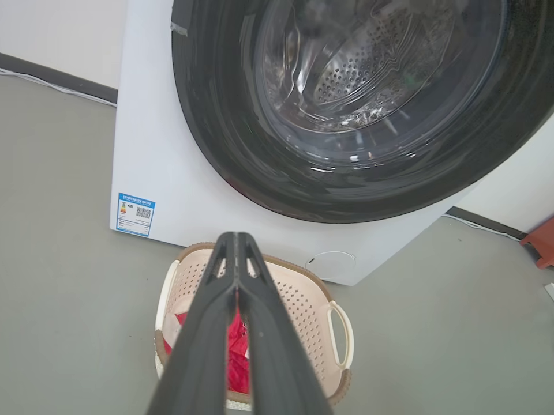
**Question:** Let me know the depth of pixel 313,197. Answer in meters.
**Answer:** 0.491 meters

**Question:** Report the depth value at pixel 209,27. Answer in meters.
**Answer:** 0.303 meters

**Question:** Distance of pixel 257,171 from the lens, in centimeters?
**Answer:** 44.7 centimeters

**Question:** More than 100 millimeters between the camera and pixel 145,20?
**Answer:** yes

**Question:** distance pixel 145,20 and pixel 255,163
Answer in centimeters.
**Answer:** 23.6 centimeters

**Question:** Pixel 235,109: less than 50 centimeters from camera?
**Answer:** yes

